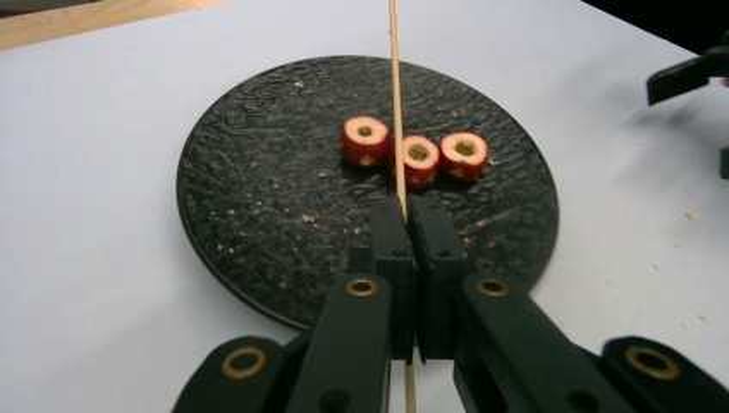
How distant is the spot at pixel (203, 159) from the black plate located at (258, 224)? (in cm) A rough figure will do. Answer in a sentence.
It's about 5 centimetres.
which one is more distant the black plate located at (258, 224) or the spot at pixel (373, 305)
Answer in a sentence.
I'd go with the black plate located at (258, 224).
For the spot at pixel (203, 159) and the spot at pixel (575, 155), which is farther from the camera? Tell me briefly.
The spot at pixel (575, 155), by depth.
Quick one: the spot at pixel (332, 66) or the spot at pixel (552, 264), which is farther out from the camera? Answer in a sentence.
The spot at pixel (332, 66) is more distant.
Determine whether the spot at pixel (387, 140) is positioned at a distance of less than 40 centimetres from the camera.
Yes.
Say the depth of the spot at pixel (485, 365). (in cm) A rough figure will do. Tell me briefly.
Looks like 7 centimetres.
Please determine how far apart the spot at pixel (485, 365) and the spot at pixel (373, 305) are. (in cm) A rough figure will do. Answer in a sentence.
The distance is about 2 centimetres.
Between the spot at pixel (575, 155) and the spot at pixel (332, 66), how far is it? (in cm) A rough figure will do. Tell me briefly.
Approximately 19 centimetres.
